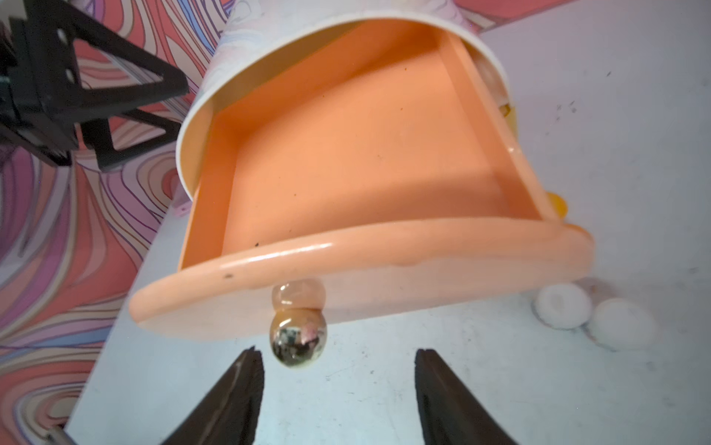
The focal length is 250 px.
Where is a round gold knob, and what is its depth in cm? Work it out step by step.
Pixel: (297, 332)
Edges: (270, 338), (326, 338)
Apparent size = 326 - 270 = 56 px
True size ~ 2.2 cm
Depth = focal length * true size / apparent size = 250 * 2.2 / 56 = 9.8 cm
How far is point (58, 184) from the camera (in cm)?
50.7
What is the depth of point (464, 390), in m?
0.073
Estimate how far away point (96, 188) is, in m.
0.565
